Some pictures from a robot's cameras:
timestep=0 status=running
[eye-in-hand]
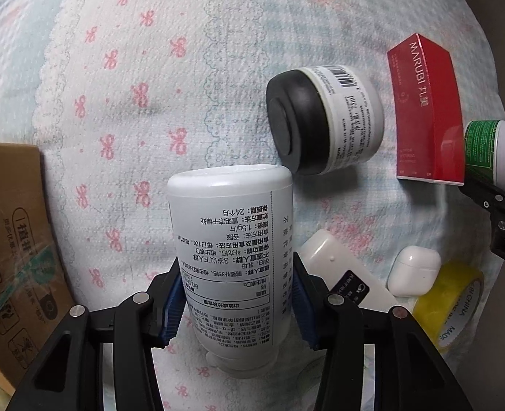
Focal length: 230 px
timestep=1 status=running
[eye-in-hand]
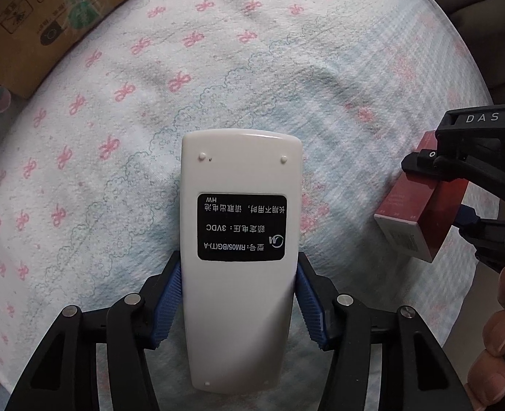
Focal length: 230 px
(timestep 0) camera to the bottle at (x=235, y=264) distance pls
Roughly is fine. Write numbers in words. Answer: eight centimetres
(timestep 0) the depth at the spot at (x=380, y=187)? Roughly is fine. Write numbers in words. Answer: seventeen centimetres
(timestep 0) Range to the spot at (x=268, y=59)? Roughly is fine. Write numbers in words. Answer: fourteen centimetres
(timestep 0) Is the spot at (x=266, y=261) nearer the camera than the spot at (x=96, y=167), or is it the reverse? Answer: the spot at (x=266, y=261)
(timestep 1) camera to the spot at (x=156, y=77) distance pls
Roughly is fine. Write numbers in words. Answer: eleven centimetres
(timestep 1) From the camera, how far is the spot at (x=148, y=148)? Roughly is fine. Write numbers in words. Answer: eleven centimetres
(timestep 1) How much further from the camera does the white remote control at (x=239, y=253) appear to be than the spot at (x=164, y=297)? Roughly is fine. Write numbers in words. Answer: two centimetres
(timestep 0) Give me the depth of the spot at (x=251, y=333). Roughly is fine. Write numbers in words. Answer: nine centimetres
